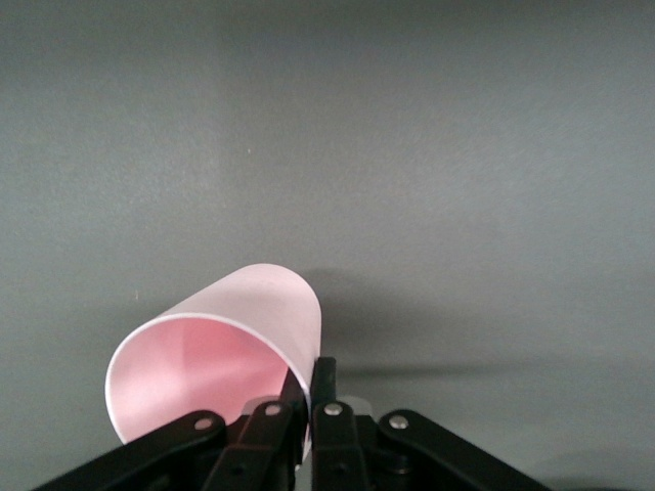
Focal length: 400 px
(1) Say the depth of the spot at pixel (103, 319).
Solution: 25.4 centimeters or so.
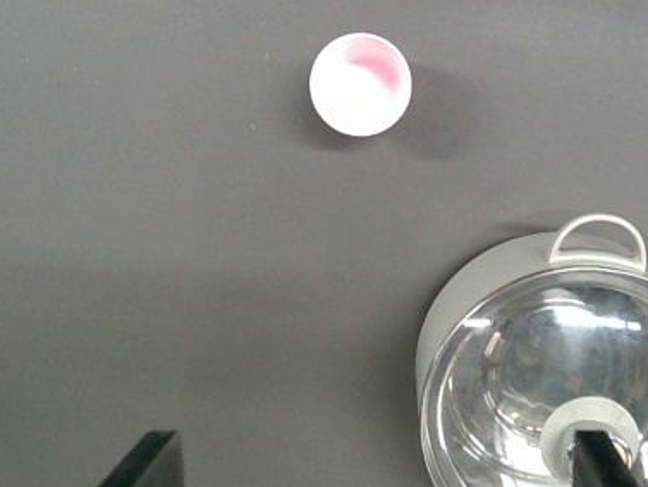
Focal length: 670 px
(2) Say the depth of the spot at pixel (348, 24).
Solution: 57.4 centimeters or so.
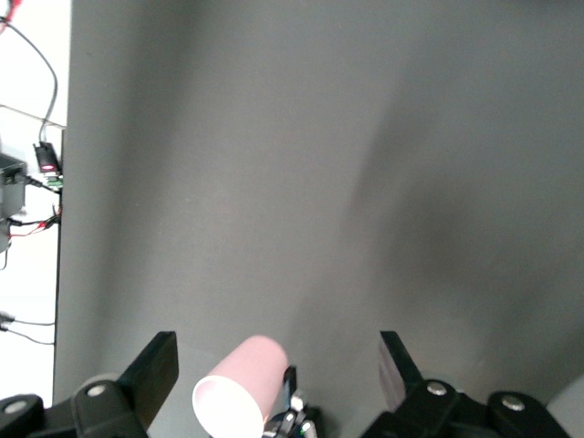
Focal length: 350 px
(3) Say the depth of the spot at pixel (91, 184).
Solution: 69.0 centimeters or so.
